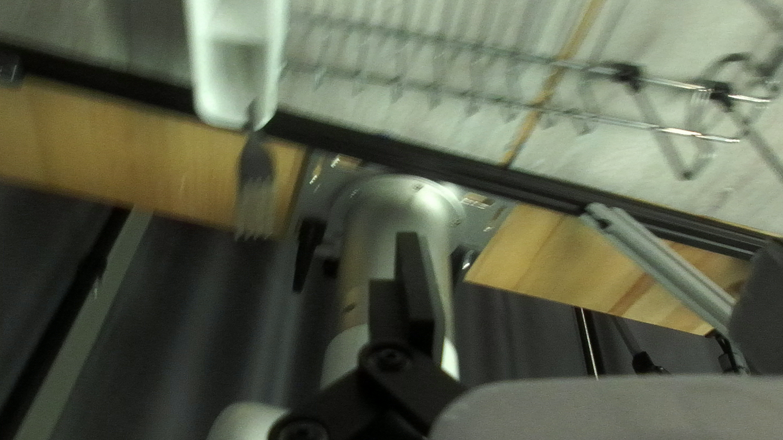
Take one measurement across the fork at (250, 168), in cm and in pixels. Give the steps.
Real size ≈ 3.3 cm
Opposite edges: (237, 168), (275, 170)
Apparent size = √((275 − 237)² + (170 − 168)²) = 38 px
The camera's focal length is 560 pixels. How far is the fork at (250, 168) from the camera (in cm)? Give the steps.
Depth = focal length × real size / apparent size = 560 × 3.3 / 38 = 48.6 cm
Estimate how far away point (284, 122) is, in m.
0.45
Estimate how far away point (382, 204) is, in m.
0.49
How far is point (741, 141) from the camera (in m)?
0.44
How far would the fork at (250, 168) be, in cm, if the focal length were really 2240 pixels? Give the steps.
Depth = focal length × real size / apparent size = 2240 × 3.3 / 38 = 194.5 cm
